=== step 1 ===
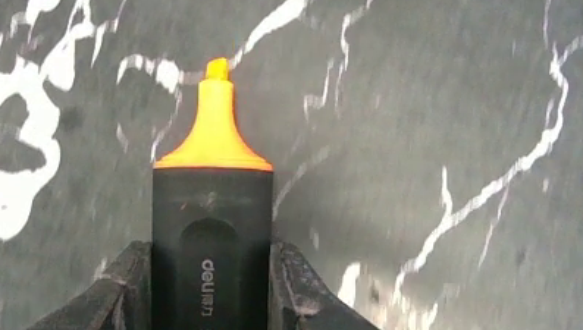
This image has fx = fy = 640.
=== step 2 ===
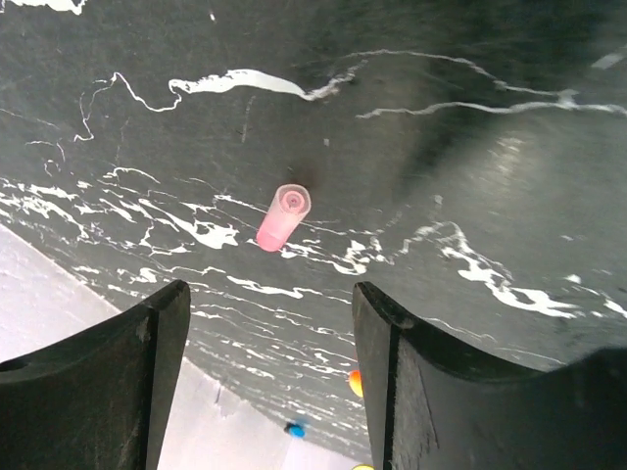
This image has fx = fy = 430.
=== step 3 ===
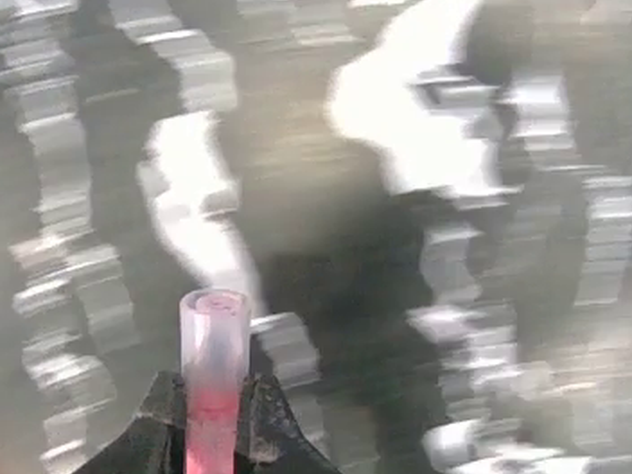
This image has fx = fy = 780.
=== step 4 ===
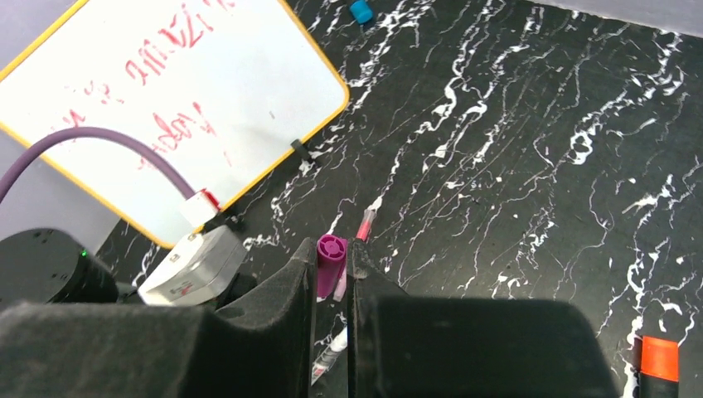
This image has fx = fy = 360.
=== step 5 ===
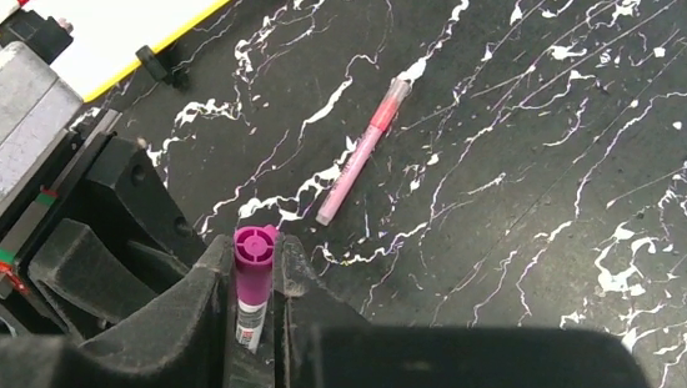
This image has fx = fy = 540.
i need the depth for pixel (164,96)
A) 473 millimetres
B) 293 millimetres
A
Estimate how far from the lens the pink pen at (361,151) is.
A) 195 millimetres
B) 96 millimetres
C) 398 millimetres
C
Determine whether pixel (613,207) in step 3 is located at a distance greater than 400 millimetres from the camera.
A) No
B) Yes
A
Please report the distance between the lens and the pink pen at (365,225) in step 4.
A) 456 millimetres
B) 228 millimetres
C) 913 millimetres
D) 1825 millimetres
A
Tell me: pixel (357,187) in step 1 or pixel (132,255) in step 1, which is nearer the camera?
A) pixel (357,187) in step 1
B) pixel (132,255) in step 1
B
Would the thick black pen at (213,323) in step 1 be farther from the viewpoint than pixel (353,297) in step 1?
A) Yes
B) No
B
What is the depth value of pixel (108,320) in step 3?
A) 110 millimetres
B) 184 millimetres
B
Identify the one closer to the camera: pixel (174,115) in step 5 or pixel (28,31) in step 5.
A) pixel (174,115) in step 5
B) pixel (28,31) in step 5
B
